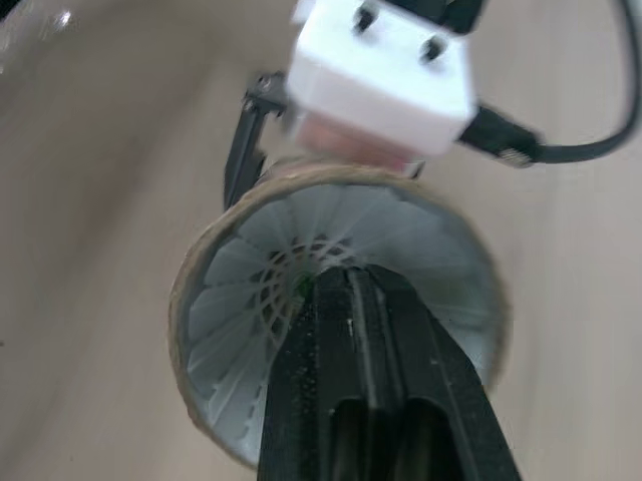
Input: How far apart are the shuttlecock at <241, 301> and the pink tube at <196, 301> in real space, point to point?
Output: Close to 14mm.
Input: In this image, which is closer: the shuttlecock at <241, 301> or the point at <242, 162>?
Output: the shuttlecock at <241, 301>
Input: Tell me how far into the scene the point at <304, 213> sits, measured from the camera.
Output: The point at <304, 213> sits about 94mm away.
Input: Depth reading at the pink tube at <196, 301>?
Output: The depth is 86mm.
